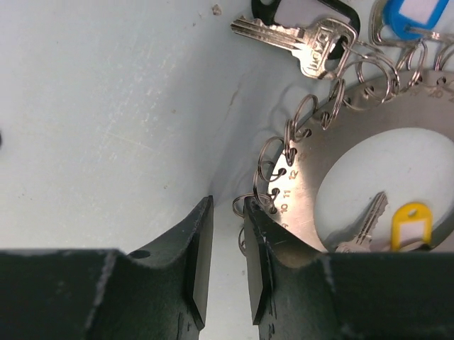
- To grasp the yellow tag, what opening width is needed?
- approx. 0.9 in
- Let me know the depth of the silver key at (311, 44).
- approx. 4.7 in
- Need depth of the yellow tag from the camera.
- approx. 6.4 in
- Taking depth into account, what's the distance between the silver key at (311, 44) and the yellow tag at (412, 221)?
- approx. 4.7 in
